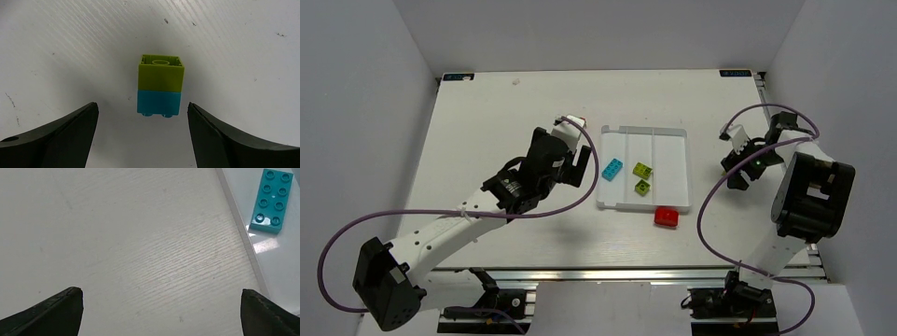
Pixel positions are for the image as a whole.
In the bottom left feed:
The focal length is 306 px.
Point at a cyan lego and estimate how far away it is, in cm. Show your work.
Pixel: (272, 200)
Endpoints: (264, 231), (279, 170)
Span in the image = sqrt((279 - 264)^2 + (231 - 170)^2) = 63 px
Actual span ≈ 6.7 cm
Distance from the camera = focal length * actual span / span in the image = 306 * 6.7 / 63 = 32.5 cm
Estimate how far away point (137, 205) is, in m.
0.363
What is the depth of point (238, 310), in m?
0.325
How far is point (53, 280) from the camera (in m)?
0.362
